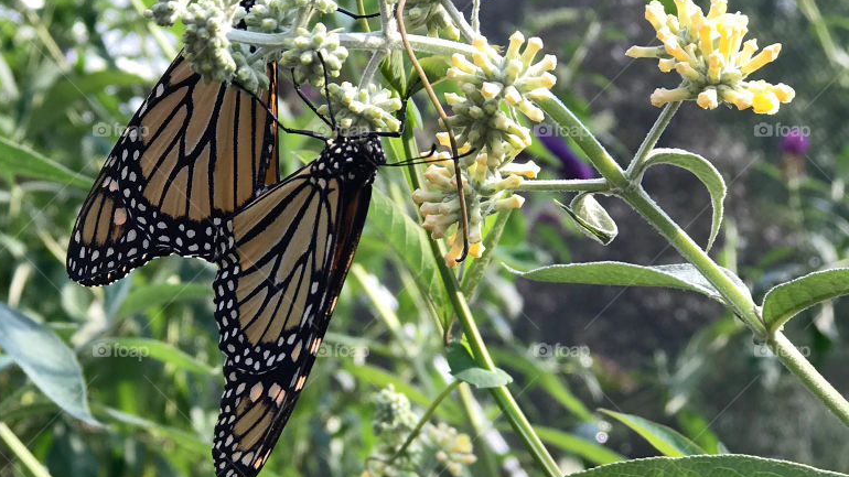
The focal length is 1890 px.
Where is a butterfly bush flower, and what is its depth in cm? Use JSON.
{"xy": [711, 57], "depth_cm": 26.0}
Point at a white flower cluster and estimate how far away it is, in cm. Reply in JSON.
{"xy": [369, 100], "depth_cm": 25.2}
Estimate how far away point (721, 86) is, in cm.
26.2
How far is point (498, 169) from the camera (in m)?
0.256
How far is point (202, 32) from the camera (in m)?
0.245
